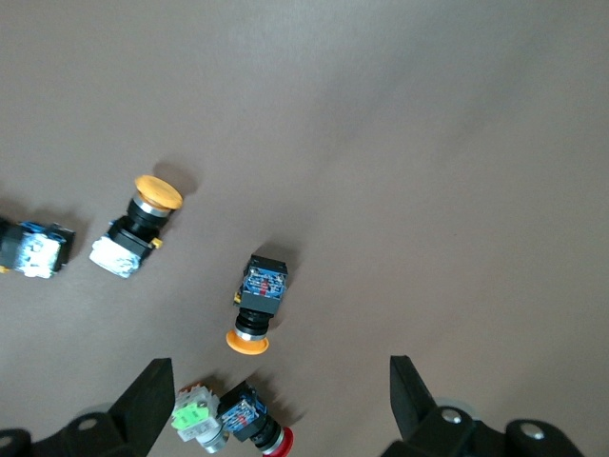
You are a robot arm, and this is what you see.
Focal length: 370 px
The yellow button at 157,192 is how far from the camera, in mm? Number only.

276

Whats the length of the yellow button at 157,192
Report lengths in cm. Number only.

3.7

